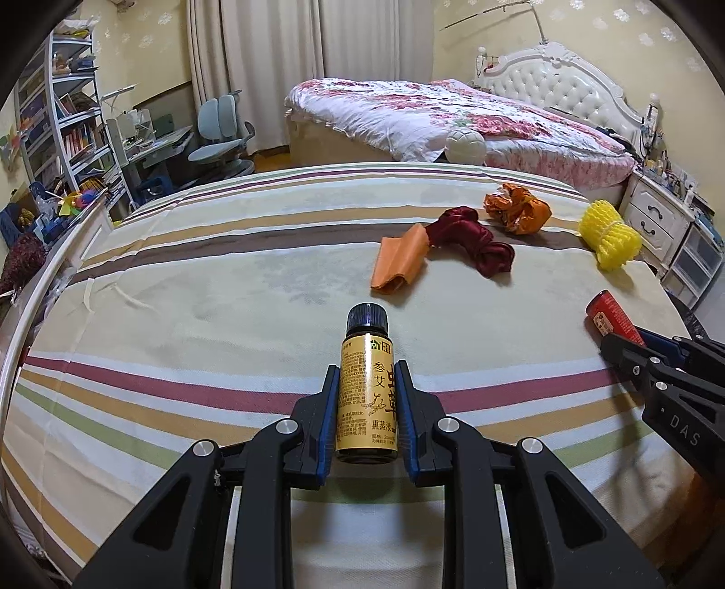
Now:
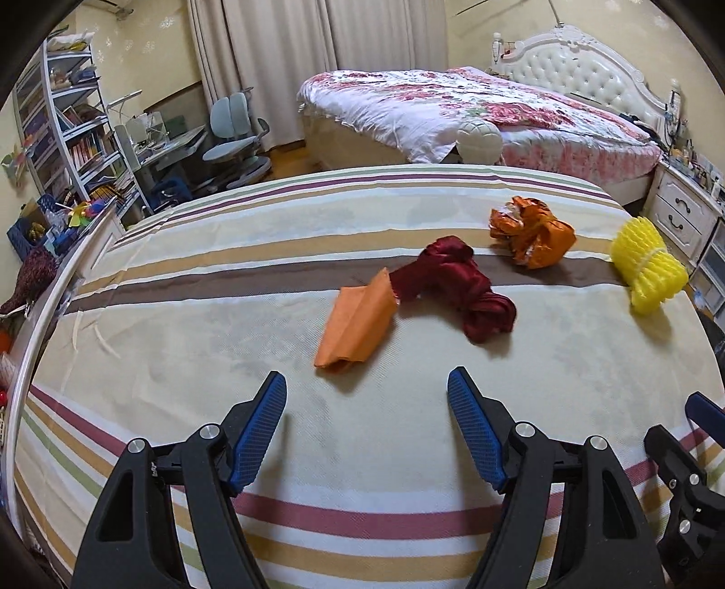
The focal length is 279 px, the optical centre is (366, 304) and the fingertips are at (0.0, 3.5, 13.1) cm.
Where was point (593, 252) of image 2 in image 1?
[565, 228]
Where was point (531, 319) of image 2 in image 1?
[523, 266]
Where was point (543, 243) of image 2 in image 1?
[527, 215]
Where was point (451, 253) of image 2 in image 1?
[465, 215]
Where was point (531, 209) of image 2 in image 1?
[517, 191]
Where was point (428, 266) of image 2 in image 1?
[448, 223]
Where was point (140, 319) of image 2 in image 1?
[176, 273]
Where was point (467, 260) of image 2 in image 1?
[476, 221]
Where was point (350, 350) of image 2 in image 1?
[404, 271]
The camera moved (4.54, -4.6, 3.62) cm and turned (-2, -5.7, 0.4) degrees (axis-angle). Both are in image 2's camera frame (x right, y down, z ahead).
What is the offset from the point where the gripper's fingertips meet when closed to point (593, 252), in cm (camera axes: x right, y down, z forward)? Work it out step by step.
Match in image 1: (565, 228)
Lens distortion: too large to triangulate
Depth ≈ 16.7 cm
Right of the camera ≈ 18.4 cm
Down from the camera ≈ -4.2 cm
From the fingertips = (right, down, depth) - fingertips = (18.4, -4.2, 16.7) - (0.0, 3.5, 13.1) = (18.4, -7.7, 3.6) cm
Between the fingers? no
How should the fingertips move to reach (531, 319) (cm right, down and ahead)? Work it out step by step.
Match in image 1: (523, 266)
Lens distortion: too large to triangulate
Depth ≈ 13.9 cm
Right of the camera ≈ 9.4 cm
Down from the camera ≈ 0.8 cm
From the fingertips = (right, down, depth) - fingertips = (9.4, 0.8, 13.9) - (0.0, 3.5, 13.1) = (9.4, -2.7, 0.8) cm
Between the fingers? no
